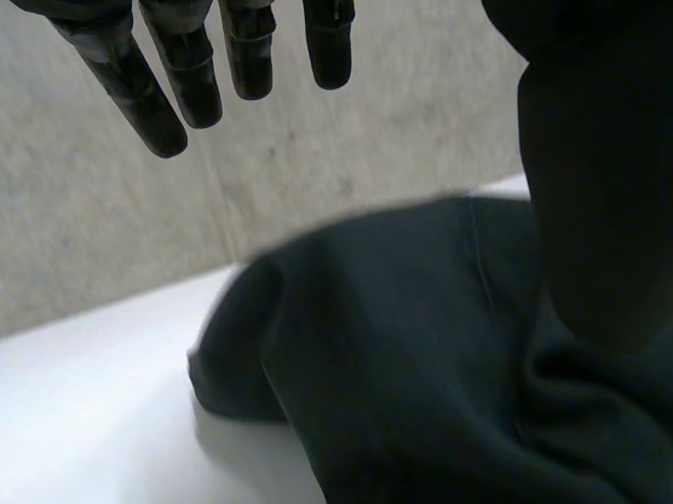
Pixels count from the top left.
Operator: Please verify whether the lens is less than 300 millimetres from the spot at (97,242).
Robot: no
Operator: Along the viewing direction, how far away is the spot at (63,232), in millimeters?
Robot: 618
Operator: Give the depth of the spot at (454,169) relative to the camera. (Unit: millimeters)
Robot: 863
Operator: Next, the distance between the spot at (272,238) and the spot at (74,139). (Unit: millimeters)
Robot: 297
Operator: Please report the distance between the lens and the spot at (74,139). (Unit: millimeters)
Robot: 601
